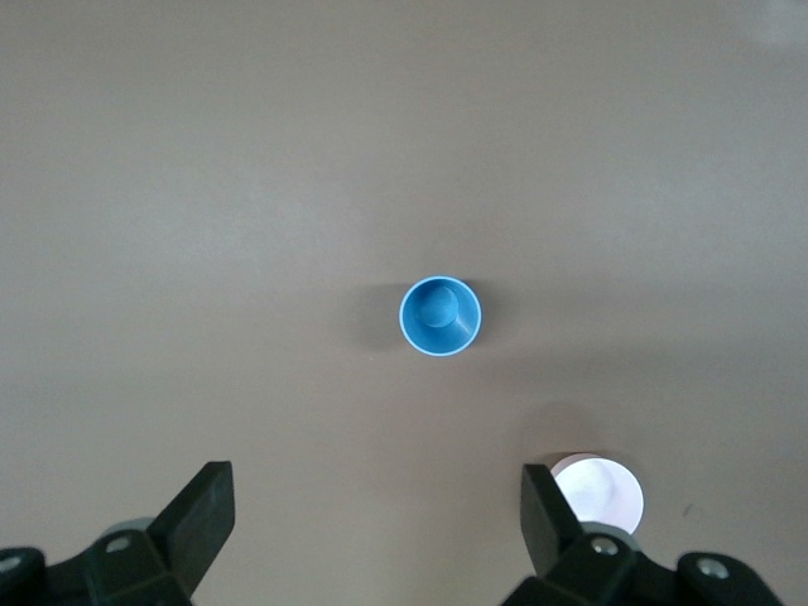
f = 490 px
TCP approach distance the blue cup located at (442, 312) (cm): 43.7
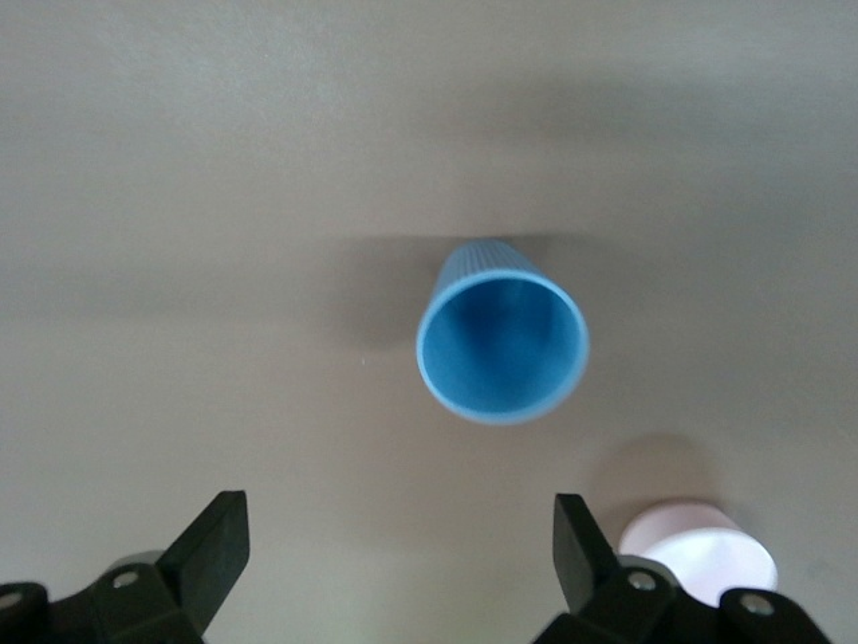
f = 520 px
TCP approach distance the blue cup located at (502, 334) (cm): 19.5
